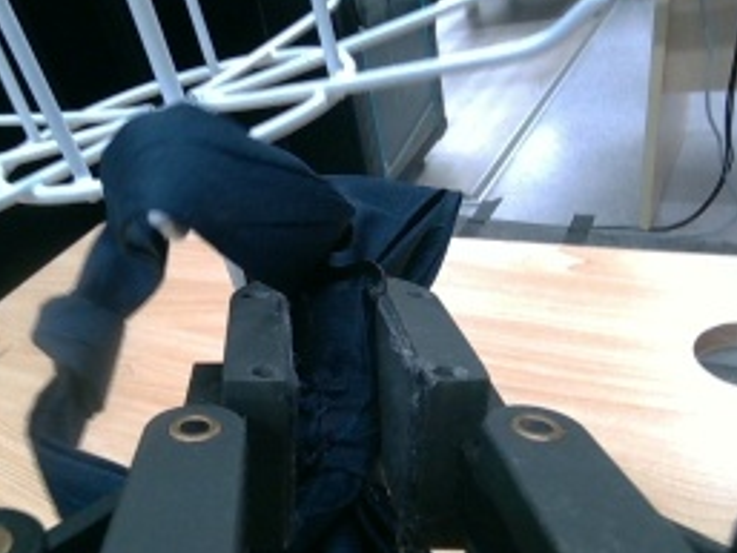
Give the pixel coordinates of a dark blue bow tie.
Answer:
[239,207]

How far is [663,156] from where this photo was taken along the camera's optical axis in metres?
1.58

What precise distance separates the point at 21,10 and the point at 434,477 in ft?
4.54

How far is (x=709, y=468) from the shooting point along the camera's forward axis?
11.11 inches

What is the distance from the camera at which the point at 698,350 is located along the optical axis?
1.110ft

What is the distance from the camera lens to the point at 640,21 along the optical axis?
2758 mm

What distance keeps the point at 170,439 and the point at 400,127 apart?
1811mm

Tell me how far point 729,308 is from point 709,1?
1104mm

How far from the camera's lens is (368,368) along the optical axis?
0.10 metres

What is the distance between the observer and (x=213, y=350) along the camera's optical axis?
40.0cm

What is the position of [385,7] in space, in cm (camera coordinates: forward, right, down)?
(166.7, 3.8, -70.0)

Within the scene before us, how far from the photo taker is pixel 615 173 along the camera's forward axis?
180.8cm

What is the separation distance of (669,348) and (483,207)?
148.9cm

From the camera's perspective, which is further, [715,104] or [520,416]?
[715,104]

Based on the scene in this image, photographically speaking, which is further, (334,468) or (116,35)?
(116,35)

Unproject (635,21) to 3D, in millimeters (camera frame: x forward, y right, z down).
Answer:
(2770, 1076, -1045)

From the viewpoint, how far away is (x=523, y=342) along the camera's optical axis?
360 mm

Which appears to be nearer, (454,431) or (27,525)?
(27,525)
